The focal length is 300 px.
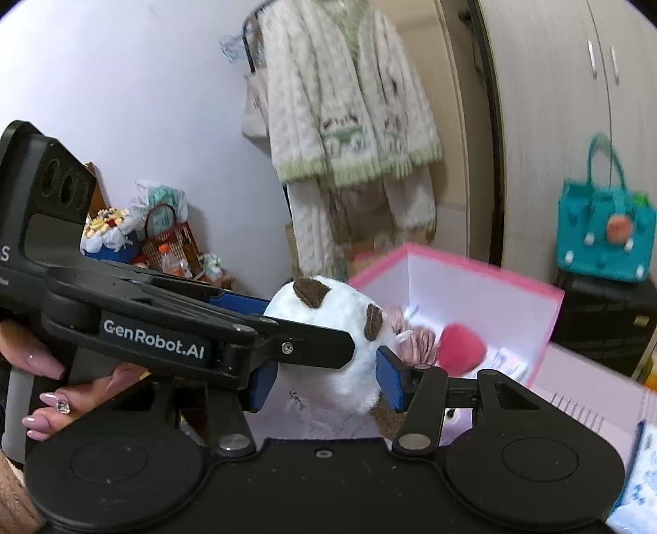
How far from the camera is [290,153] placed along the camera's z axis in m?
0.725

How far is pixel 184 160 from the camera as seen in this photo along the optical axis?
3.641 feet

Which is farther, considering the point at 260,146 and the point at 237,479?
the point at 260,146

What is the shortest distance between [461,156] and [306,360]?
1.090 meters

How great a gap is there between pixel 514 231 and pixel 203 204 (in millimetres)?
1220

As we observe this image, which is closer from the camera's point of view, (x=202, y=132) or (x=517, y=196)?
(x=517, y=196)

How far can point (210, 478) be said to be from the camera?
4.6 cm

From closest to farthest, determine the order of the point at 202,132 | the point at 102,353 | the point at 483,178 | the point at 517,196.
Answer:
the point at 102,353 < the point at 517,196 < the point at 483,178 < the point at 202,132

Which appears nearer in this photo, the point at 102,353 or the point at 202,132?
the point at 102,353

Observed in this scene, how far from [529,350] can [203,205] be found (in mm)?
1279

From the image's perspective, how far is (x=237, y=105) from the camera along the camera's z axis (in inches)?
45.64

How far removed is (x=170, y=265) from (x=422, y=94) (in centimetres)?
99.9

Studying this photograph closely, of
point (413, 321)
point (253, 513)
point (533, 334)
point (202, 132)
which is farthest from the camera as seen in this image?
point (202, 132)

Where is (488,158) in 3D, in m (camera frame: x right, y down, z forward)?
(0.652, -0.499, 1.002)

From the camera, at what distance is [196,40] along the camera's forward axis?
2.985 ft

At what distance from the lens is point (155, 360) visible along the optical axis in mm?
80

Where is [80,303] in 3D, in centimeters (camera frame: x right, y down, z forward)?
(-7.4, 0.6, 7.2)

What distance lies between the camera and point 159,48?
0.832 m

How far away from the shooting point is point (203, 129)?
111.2 cm

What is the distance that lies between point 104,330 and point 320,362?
0.288 feet

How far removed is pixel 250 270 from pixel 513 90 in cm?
133.7

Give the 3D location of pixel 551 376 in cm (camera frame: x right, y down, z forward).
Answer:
(27.1, 10.7, 27.7)

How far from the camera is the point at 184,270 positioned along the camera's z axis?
38.34 inches
